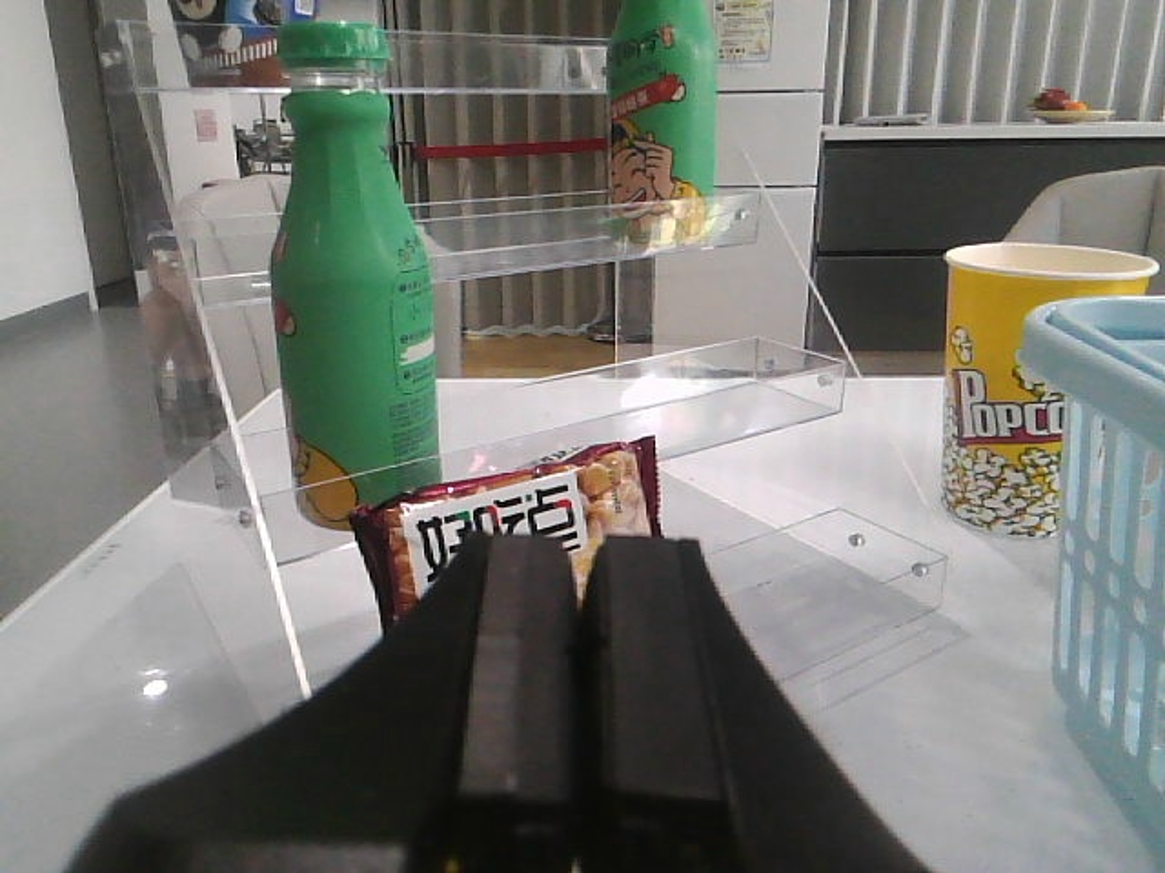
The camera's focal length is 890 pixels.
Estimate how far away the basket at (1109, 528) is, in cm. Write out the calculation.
Actual size ≈ 20.0 cm
Opposite edges: (1092, 299), (1092, 762)
Size in pixels = 762 - 299 = 463 px
Depth = focal length × actual size / size in pixels = 890 × 20.0 / 463 = 38.4 cm
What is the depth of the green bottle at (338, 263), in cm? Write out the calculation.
Actual size ≈ 6.4 cm
Opposite edges: (270, 267), (430, 258)
Size in pixels = √((430 - 270)² + (267 - 258)²) = 160 px
Depth = focal length × actual size / size in pixels = 890 × 6.4 / 160 = 35.6 cm
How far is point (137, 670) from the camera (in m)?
0.465
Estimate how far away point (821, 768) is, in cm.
7.5
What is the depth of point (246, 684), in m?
0.452
